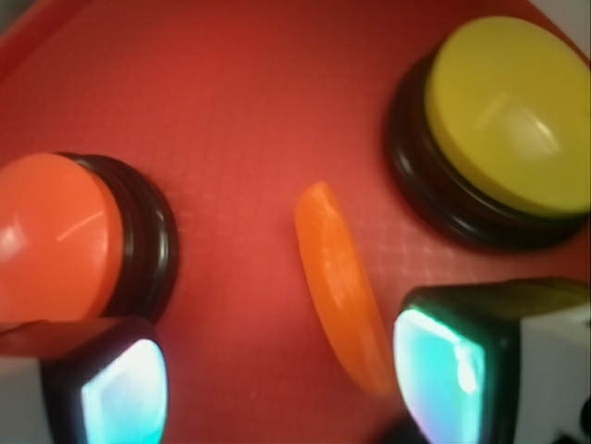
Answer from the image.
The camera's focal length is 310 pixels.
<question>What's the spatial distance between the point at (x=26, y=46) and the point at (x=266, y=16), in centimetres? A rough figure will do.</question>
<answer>14 centimetres</answer>
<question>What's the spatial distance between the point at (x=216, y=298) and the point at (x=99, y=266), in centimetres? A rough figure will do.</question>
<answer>4 centimetres</answer>
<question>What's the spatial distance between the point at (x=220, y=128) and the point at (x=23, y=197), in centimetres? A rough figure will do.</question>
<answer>8 centimetres</answer>
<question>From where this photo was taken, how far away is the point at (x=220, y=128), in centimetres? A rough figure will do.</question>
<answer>13 centimetres</answer>
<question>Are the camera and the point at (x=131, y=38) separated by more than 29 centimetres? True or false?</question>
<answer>False</answer>
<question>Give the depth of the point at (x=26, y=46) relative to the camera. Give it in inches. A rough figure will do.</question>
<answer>6 inches</answer>
